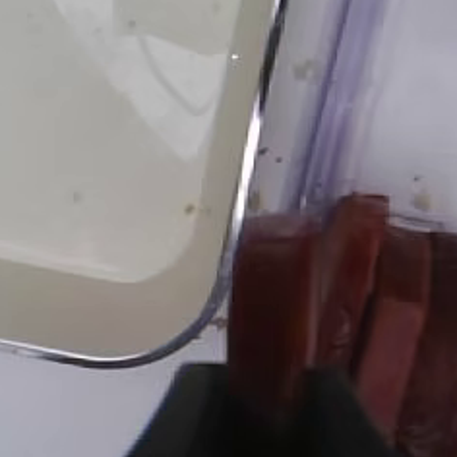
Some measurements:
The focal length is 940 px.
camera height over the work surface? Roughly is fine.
217 millimeters.
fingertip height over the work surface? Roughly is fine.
117 millimeters.
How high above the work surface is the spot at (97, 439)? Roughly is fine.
0 millimeters.
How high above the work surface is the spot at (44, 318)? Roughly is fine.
17 millimeters.
